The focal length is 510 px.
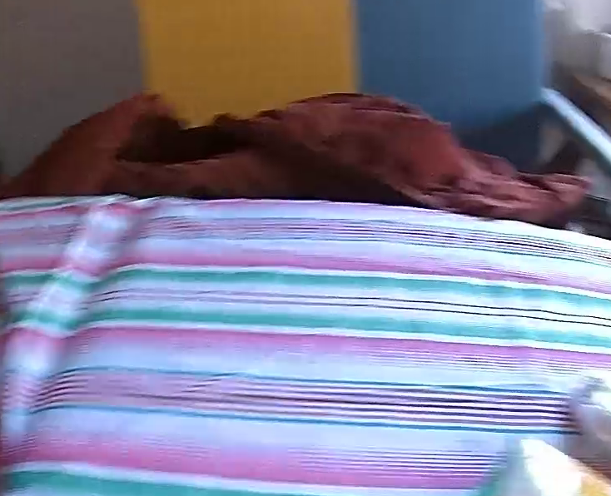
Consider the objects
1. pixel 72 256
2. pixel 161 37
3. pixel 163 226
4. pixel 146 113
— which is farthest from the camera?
pixel 161 37

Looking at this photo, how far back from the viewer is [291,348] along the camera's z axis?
0.318 meters

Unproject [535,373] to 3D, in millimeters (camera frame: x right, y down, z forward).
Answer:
(157, 71, 314)

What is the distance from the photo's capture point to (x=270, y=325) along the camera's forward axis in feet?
1.095

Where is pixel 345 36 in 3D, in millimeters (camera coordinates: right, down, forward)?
(91, -390, 884)

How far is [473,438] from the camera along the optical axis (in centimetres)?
26.9

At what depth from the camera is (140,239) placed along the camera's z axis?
419mm

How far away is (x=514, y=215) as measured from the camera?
52.3 cm

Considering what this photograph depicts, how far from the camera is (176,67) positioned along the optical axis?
913 mm

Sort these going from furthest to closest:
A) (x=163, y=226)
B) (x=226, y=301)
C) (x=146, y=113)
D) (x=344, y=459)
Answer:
(x=146, y=113) > (x=163, y=226) > (x=226, y=301) > (x=344, y=459)

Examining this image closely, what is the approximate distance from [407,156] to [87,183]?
1.200 ft

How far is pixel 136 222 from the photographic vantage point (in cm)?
45.5

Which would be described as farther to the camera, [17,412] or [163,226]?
[163,226]

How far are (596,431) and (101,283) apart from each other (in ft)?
1.178

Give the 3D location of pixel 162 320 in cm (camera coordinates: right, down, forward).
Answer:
(-9.6, 4.8, 33.4)

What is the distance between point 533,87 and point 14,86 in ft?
3.333

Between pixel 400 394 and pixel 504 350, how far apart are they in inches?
3.58

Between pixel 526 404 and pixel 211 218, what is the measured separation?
29.5cm

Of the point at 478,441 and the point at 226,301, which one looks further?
the point at 226,301

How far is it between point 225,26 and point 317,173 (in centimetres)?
49.6

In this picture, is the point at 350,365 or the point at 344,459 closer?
the point at 344,459

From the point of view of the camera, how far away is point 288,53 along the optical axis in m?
0.901

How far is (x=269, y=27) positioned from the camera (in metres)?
0.883
